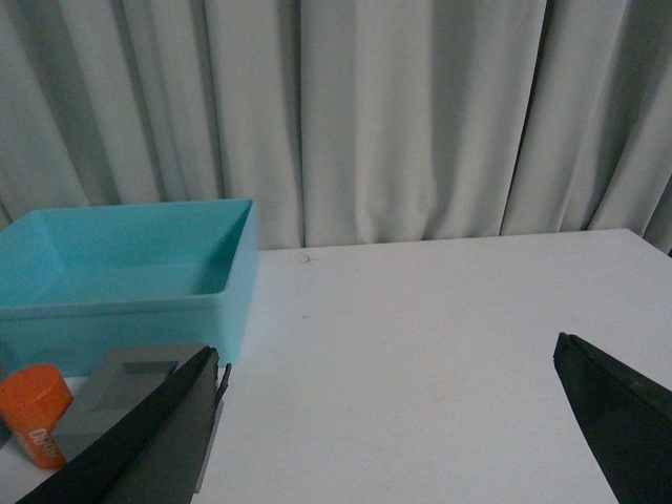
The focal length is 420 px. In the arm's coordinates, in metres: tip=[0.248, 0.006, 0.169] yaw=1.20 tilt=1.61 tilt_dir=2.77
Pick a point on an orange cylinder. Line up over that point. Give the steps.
Orange cylinder: pixel (36, 396)
Going straight down, the gripper lands: below the image
Offset right in the image: about -0.252 m
Offset up in the image: about 0.160 m
Image right, in the arm's axes = (cos(yaw), sin(yaw)) = (cos(1.20), sin(1.20)) = (0.362, 0.932)
Image up, in the arm's axes = (-sin(yaw), cos(yaw)) = (-0.932, 0.362)
Move = offset right * image right + offset up * image up = -0.252 * (0.362, 0.932) + 0.160 * (-0.932, 0.362) = (-0.240, -0.177) m
Target = tip + move = (0.248, 0.006) + (-0.240, -0.177) = (0.008, -0.171) m
Length of the move = sqrt((-0.240)^2 + (-0.177)^2) = 0.298 m
Already lined up (within 0.02 m)? 0.298 >= 0.02, so no
